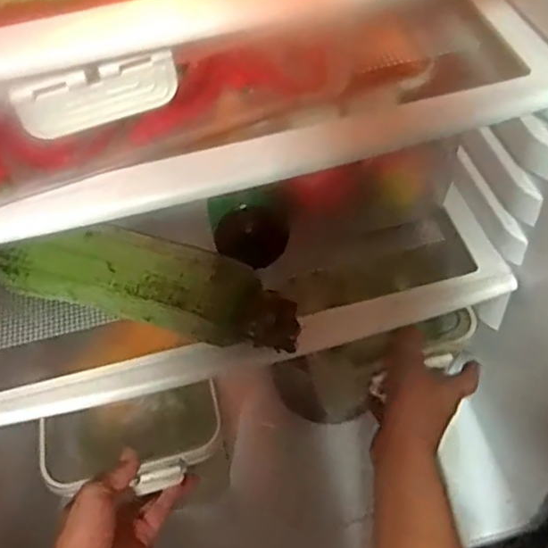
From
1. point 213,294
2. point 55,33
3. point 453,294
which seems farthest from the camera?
point 453,294

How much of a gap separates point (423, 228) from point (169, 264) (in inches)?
8.48

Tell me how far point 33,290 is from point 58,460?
25.0 centimetres

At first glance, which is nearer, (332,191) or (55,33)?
(55,33)

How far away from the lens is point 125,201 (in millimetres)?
337

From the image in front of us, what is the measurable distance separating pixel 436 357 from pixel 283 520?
22.8 centimetres

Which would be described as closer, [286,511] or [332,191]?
[332,191]

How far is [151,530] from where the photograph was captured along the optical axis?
21.72 inches

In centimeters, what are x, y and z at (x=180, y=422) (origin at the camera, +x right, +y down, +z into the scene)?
(-9.1, 13.8, 66.8)

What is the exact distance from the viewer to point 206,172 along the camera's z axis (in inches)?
13.53

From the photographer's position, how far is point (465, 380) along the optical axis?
567mm

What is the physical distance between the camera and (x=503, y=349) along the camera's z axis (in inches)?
24.93

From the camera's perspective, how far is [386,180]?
50.8 cm

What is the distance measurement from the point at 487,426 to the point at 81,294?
0.41 meters

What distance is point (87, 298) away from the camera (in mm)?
483

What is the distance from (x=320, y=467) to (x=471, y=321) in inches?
8.62

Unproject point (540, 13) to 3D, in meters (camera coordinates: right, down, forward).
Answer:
(0.147, -0.144, 0.353)

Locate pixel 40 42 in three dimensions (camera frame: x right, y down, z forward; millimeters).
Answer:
(-98, -97, 263)

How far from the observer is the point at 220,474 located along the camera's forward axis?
0.68m

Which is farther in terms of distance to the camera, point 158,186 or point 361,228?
point 361,228

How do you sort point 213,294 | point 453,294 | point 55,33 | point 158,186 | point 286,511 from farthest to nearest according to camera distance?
point 286,511 → point 453,294 → point 213,294 → point 158,186 → point 55,33

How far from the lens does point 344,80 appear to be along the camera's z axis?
0.36 meters

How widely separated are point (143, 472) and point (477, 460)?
1.064ft
